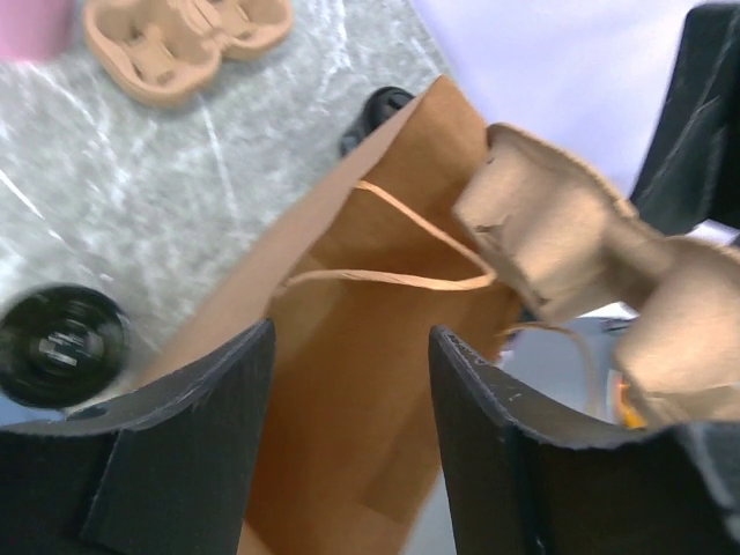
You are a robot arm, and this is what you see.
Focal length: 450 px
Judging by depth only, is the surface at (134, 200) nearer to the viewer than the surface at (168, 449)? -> No.
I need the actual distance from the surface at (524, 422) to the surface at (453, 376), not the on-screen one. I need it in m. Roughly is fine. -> Approx. 0.04m.
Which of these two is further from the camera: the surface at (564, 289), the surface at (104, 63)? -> The surface at (104, 63).
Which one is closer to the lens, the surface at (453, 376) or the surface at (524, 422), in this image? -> The surface at (524, 422).
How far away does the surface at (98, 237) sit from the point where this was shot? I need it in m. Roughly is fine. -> Approx. 0.43m.
